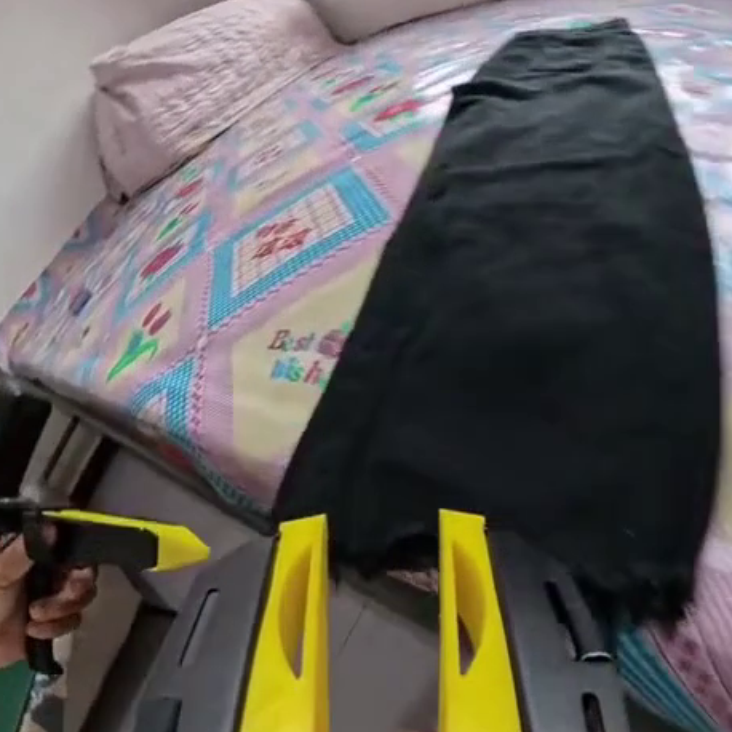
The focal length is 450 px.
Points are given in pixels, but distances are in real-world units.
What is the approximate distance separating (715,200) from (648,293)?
0.14 metres

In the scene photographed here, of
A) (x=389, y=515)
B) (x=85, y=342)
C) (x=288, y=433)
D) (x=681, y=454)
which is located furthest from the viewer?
(x=85, y=342)

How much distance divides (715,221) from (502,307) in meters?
0.19

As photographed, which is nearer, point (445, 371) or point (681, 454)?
point (681, 454)

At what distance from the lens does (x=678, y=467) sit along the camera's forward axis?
0.651ft

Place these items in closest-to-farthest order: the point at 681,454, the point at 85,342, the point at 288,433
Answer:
the point at 681,454 < the point at 288,433 < the point at 85,342

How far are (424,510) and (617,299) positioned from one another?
0.20 metres

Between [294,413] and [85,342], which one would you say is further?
[85,342]

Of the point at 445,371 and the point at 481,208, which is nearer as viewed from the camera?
the point at 445,371

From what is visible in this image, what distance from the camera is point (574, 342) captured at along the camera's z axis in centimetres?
28.9

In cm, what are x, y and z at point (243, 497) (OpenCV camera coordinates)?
(-12.1, 12.2, 42.0)

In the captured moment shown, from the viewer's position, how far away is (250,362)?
1.640 ft

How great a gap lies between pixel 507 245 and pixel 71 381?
2.985ft

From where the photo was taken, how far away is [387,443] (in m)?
0.31

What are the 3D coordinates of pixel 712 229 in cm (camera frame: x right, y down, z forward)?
(26.0, -13.1, 29.9)

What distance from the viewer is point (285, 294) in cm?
55.9

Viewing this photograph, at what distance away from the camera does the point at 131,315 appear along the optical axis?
883mm

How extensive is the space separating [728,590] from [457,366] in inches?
8.92

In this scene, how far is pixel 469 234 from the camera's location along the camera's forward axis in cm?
44.6

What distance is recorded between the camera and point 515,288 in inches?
14.05

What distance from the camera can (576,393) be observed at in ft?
0.86

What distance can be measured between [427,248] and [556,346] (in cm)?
21.0

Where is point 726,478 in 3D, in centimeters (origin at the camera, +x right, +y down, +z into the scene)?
(18.4, 4.2, 18.3)
